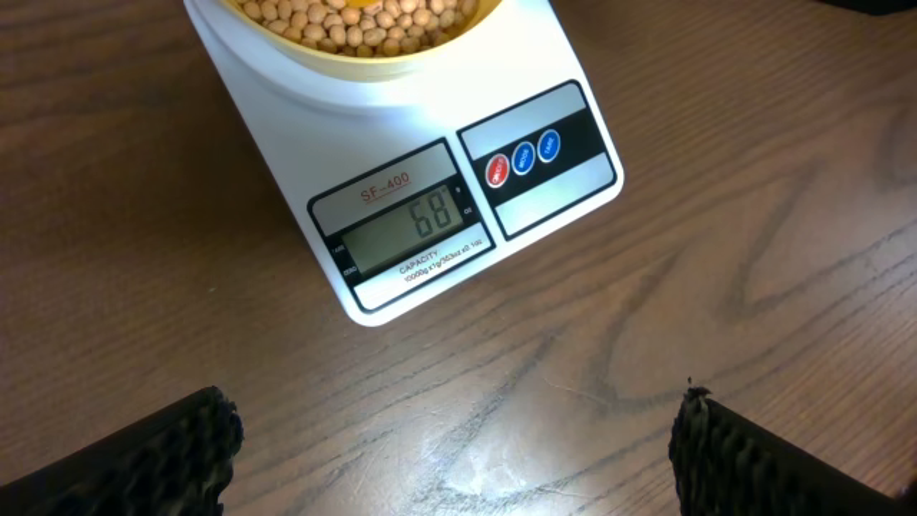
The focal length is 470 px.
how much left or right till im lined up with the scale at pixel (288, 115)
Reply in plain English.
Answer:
It's 7.1 centimeters left.
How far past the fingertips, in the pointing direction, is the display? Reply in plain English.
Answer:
The display: 12.2 centimeters.
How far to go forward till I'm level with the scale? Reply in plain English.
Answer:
12.7 centimeters along the approach axis.
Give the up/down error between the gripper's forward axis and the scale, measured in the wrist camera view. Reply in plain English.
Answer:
Should be 4.1 centimeters up.
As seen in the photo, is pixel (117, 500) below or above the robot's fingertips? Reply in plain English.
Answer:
In the photo, pixel (117, 500) is below the robot's fingertips.
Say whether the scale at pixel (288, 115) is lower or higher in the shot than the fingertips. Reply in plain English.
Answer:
The scale at pixel (288, 115) is higher in the shot.
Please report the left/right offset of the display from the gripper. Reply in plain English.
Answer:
Roughly 1.9 centimeters left.
